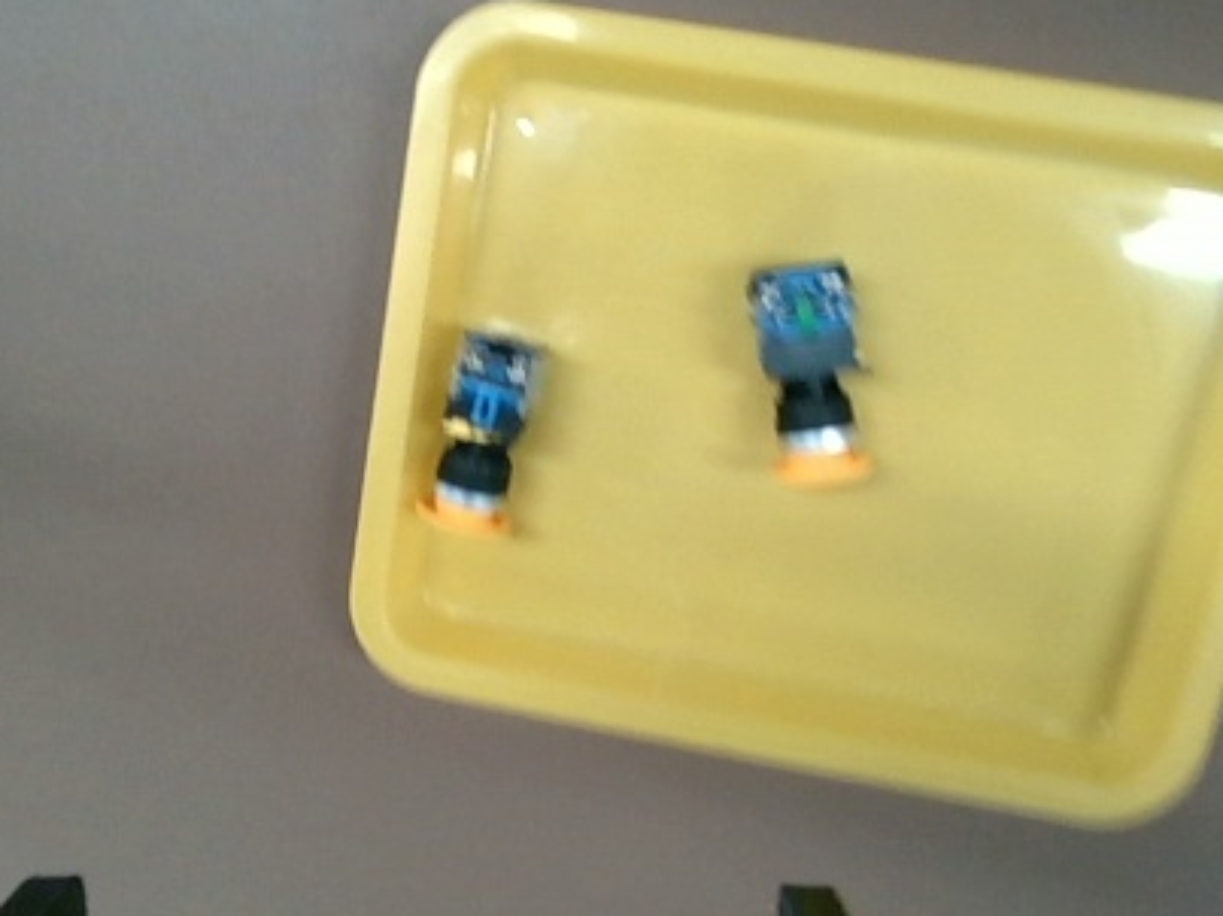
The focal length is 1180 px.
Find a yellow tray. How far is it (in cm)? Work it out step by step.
Position in the image: (999, 617)
Endpoints: (801, 768), (909, 57)
Apparent size = √((909 − 801)² + (768 − 57)²) = 719 px
True size ≈ 27.1 cm
Distance = focal length × true size / apparent size = 1180 × 27.1 / 719 = 44.5 cm
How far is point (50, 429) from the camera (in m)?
0.503
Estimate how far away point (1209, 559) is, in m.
0.440
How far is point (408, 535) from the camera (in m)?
0.476
